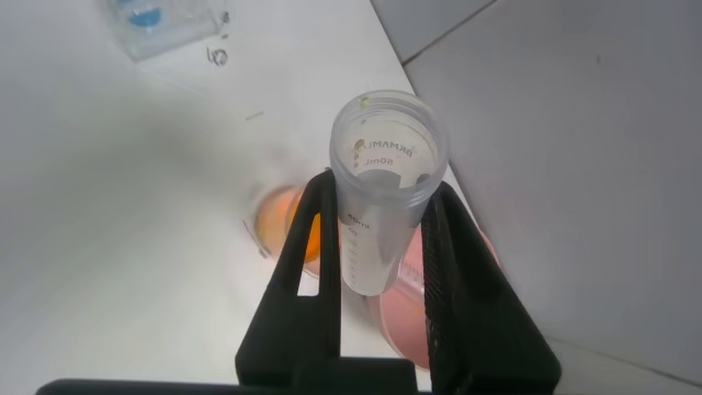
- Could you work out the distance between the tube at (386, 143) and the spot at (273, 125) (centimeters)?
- The distance is about 25.4 cm.
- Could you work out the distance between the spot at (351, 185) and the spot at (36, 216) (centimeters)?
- The distance is about 28.7 cm.
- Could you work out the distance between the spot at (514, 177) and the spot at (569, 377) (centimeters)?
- The distance is about 29.7 cm.
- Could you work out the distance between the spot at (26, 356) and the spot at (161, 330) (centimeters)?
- The distance is about 8.7 cm.
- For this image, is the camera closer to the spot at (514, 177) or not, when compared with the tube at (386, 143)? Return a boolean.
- false
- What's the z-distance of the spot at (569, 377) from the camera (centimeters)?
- Looks like 46.6 cm.
